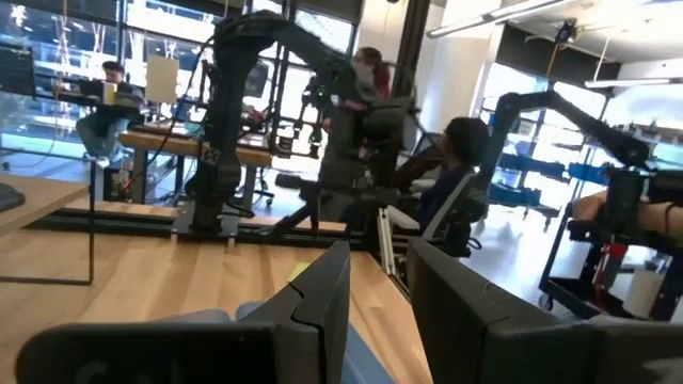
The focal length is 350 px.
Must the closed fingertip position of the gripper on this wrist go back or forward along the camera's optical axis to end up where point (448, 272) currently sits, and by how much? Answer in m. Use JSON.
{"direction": "back", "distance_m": 0.029}

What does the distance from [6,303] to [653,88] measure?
6.08 meters

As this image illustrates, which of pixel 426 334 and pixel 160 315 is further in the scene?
pixel 160 315

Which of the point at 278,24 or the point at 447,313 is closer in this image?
the point at 447,313

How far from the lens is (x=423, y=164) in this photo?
8.435 feet

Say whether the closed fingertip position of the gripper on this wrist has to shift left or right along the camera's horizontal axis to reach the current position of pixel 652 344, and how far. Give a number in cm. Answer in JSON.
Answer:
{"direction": "right", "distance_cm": 2.1}

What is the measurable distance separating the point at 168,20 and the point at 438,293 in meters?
4.02

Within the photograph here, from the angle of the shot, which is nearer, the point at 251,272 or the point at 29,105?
the point at 251,272

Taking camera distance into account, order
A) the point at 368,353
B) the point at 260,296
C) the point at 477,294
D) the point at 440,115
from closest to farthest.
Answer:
the point at 477,294
the point at 368,353
the point at 260,296
the point at 440,115

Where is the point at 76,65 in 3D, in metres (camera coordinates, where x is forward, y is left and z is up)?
(3.221, 2.535, 1.221)

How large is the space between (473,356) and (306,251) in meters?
0.70

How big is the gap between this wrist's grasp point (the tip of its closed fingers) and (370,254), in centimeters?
70.5

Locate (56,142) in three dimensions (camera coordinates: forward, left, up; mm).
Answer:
(3331, 2820, 514)

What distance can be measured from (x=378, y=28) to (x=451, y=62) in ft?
3.44

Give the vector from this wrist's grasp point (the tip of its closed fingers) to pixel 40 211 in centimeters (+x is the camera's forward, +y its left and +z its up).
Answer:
(24.4, 32.6, 0.2)

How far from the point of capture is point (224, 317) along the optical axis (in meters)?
0.41

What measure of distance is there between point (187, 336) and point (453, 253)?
3.016 feet

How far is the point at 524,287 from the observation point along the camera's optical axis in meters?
2.96

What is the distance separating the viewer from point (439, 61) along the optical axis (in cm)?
430.4

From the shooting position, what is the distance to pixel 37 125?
3265mm

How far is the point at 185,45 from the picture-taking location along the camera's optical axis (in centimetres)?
336.5

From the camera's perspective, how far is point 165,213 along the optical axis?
74.8 cm

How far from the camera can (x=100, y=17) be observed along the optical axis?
3.18 m

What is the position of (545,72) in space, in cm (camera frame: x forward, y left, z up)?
(464.9, -272.5, 167.2)

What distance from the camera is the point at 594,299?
97.19 inches

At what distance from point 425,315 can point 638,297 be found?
294.6cm

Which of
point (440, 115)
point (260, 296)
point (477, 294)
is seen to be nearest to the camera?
point (477, 294)
